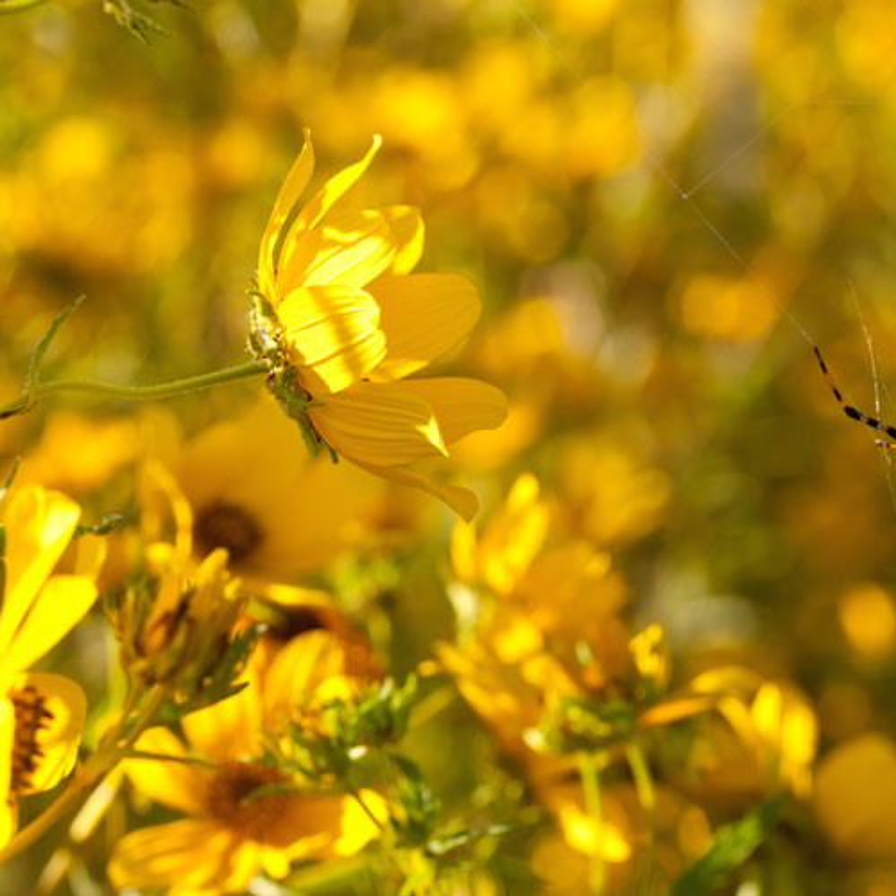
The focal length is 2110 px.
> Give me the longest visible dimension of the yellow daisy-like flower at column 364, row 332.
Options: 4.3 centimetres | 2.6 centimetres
4.3 centimetres
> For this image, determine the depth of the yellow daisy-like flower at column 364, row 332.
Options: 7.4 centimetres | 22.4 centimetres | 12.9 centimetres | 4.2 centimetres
22.4 centimetres
